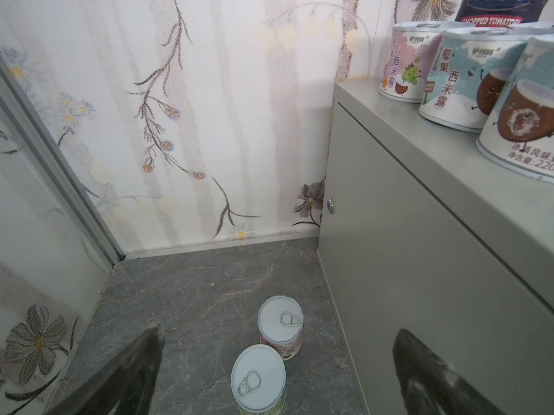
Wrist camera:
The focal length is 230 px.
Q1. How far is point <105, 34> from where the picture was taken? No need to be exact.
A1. Approximately 346 millimeters

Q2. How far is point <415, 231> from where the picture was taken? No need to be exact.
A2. Approximately 187 millimeters

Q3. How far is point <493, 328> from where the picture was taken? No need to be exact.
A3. Approximately 129 millimeters

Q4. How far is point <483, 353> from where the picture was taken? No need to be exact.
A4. Approximately 137 millimeters

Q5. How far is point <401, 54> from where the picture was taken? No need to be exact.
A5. Approximately 237 millimeters

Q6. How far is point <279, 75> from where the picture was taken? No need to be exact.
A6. Approximately 419 millimeters

